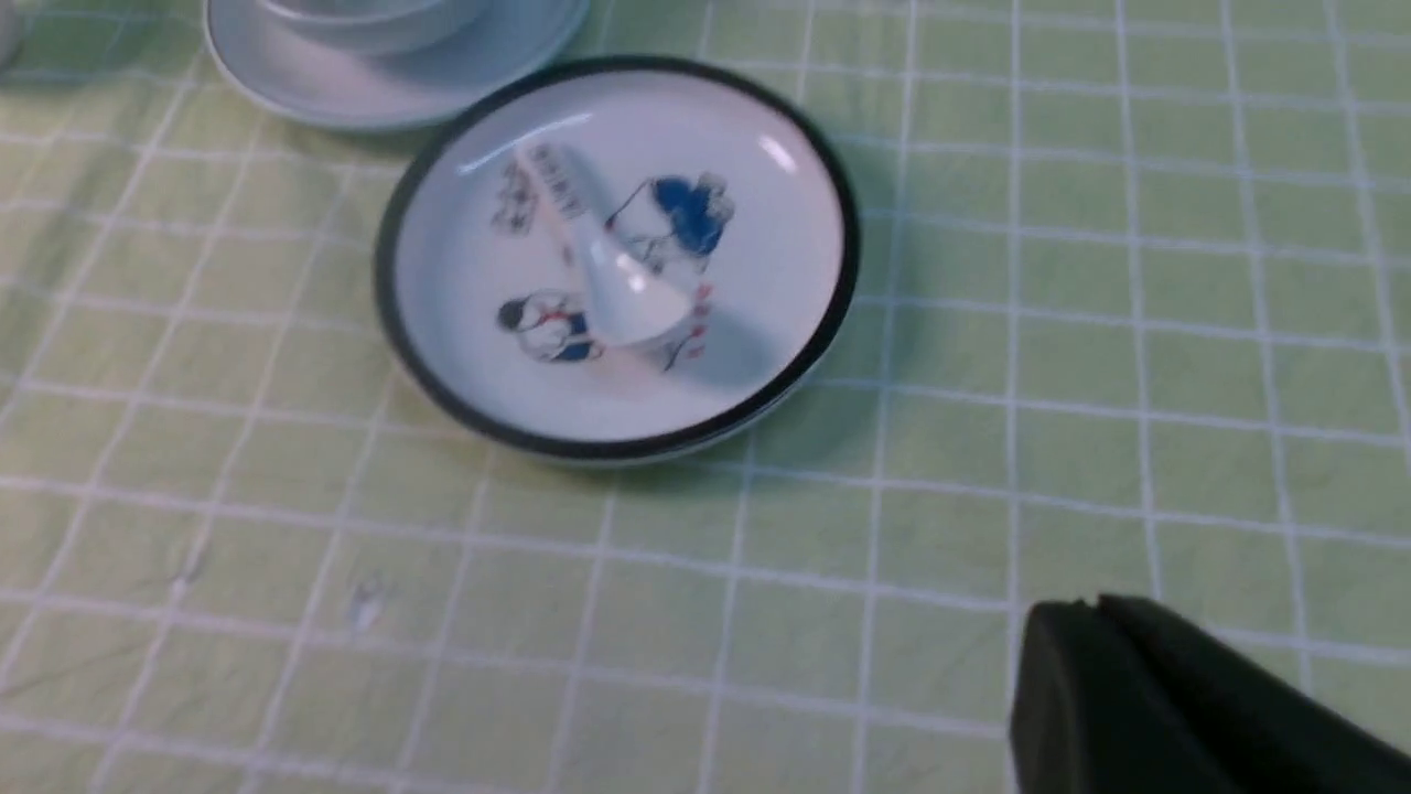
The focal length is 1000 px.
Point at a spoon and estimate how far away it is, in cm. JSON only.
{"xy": [634, 304], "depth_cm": 37.2}
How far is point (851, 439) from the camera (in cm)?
36.7
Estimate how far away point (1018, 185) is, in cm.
41.9
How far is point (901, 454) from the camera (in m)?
0.364
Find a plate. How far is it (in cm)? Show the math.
Pixel: (718, 189)
Opposite edges: (376, 259), (858, 259)
Apparent size = 858 - 376 = 482 px
True size ≈ 18.6 cm
Depth = focal length * true size / apparent size = 1000 * 18.6 / 482 = 38.6 cm
